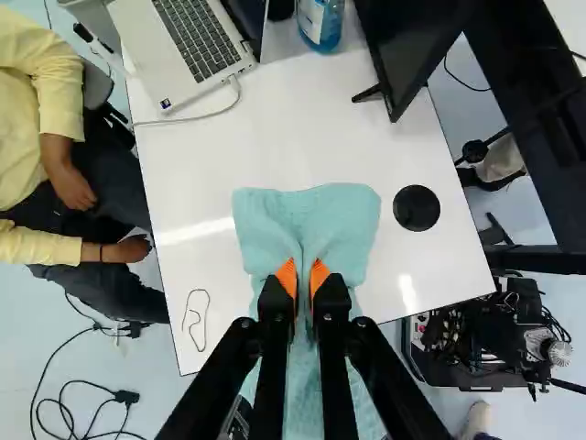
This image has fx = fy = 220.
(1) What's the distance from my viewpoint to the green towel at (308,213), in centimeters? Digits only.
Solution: 22.9
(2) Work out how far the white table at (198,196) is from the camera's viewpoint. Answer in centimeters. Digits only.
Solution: 42.3
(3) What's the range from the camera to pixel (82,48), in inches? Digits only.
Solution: 51.0
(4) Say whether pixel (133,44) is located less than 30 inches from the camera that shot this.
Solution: Yes.
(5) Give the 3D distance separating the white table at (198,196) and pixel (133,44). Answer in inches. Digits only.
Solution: 14.2
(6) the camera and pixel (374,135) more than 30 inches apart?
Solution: No.
